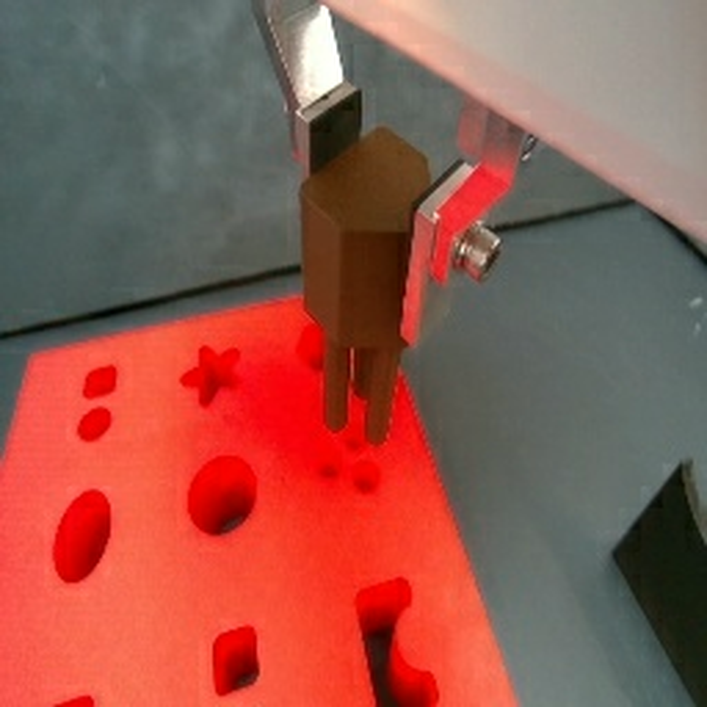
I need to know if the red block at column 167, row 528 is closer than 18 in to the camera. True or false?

true

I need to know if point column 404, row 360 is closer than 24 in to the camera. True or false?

true

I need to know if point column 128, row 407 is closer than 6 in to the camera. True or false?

false

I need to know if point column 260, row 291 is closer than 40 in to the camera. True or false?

true

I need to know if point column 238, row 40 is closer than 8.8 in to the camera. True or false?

false

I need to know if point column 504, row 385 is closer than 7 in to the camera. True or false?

false

